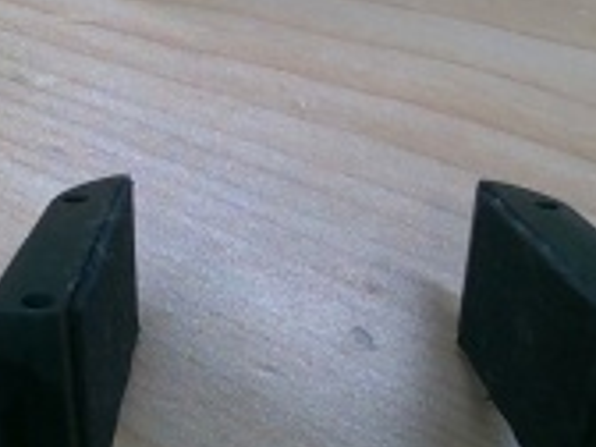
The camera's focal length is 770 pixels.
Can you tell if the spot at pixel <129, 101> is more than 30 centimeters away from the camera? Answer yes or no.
no
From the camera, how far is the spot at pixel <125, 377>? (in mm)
The depth is 93 millimeters.
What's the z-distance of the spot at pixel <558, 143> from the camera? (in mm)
It's roughly 128 millimeters from the lens.
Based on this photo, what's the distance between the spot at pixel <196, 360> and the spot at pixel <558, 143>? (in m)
The distance is about 0.068 meters.
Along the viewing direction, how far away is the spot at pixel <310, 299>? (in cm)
Close to 11.1 centimeters.
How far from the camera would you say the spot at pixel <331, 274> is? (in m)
Looks like 0.114 meters.
